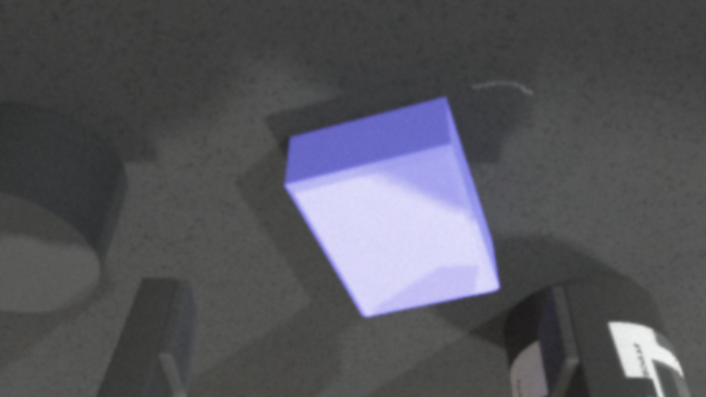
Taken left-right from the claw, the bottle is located 7 centimeters to the right.
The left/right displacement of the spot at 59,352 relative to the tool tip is 10 centimeters to the left.
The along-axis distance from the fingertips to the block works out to 2 centimeters.
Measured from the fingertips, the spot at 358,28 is 5 centimeters away.
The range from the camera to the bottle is 17 centimeters.
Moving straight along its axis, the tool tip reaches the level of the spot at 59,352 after 4 centimeters.
